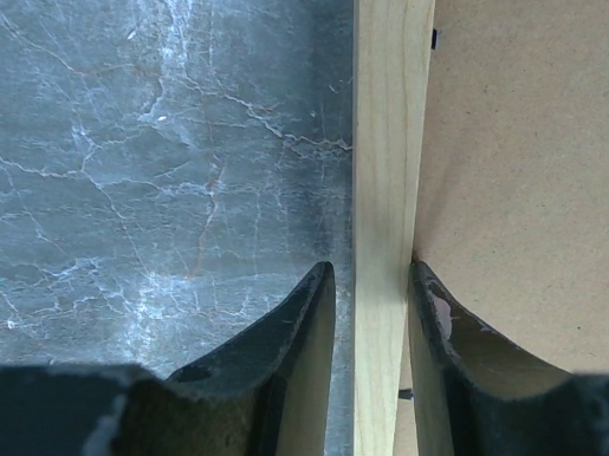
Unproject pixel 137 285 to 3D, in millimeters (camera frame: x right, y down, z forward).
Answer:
(-50, 17, 164)

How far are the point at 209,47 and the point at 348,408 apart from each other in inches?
5.71

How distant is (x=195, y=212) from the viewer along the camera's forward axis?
14.7 centimetres

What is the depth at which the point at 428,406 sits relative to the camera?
0.294ft

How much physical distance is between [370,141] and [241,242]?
0.169ft

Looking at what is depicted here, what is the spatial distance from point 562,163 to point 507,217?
0.021 meters

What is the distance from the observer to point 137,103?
128mm

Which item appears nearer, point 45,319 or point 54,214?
point 54,214

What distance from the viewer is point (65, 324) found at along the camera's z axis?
17.5 centimetres

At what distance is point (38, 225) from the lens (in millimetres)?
150

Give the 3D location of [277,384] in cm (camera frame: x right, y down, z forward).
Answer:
(-0.3, 2.1, 6.9)

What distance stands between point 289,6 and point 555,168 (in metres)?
0.081

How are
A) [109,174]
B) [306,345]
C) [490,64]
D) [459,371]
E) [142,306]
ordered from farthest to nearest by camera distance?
[142,306] > [109,174] > [490,64] > [306,345] > [459,371]

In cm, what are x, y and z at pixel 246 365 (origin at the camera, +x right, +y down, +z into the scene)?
(-0.8, 2.1, 8.0)

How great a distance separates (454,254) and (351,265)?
3.2 cm

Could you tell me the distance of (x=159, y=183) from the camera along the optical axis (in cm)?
14.2

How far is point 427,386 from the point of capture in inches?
3.49

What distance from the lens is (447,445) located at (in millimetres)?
65

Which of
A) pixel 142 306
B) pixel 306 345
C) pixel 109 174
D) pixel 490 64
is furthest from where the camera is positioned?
pixel 142 306

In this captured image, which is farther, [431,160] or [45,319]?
[45,319]

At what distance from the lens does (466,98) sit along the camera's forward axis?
0.121 metres

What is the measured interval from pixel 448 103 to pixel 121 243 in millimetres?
100

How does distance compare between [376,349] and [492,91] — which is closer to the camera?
[492,91]
